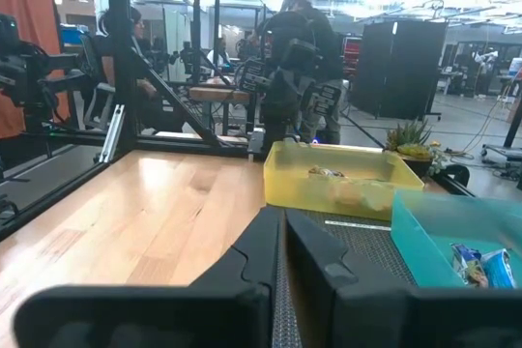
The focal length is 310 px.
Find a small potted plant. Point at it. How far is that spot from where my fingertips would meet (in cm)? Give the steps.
Where the fingertips would meet: at (279, 227), depth ≈ 10.9 cm
Small potted plant: at (422, 158), depth ≈ 64.0 cm
Ahead = object depth − fingertip depth = 64.0 − 10.9 = 53.1 cm
Right of the fingertips ≈ 34.7 cm
Down from the fingertips ≈ -5.1 cm
Straight-line distance = √(ahead² + right² + down²) = √(53.1² + 34.7² + (-5.1)²) = 63.6 cm
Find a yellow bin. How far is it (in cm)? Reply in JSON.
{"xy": [357, 194], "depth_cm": 49.7}
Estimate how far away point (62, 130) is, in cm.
80.9
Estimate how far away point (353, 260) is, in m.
0.067
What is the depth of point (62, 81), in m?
0.767
